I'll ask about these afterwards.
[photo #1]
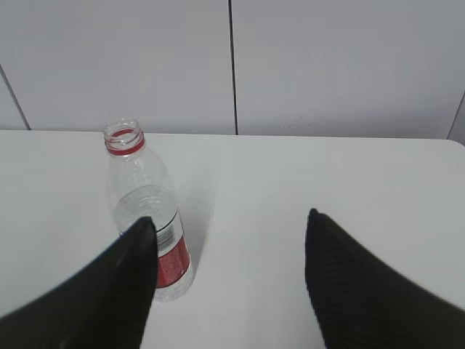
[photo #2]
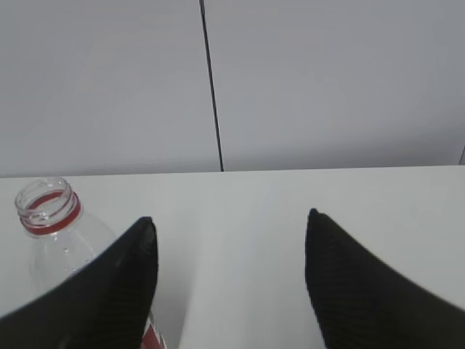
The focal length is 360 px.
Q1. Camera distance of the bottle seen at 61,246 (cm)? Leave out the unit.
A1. 20.2

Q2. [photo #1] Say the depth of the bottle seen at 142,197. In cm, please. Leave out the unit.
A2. 30.5

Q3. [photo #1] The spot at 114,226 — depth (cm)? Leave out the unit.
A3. 49.9

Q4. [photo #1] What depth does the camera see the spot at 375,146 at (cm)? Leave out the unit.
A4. 59.6

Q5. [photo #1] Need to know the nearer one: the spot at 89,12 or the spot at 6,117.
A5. spot at 89,12

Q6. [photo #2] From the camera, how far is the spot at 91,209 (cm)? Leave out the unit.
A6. 51.6

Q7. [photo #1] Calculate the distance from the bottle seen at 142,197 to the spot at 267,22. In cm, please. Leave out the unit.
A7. 35.6

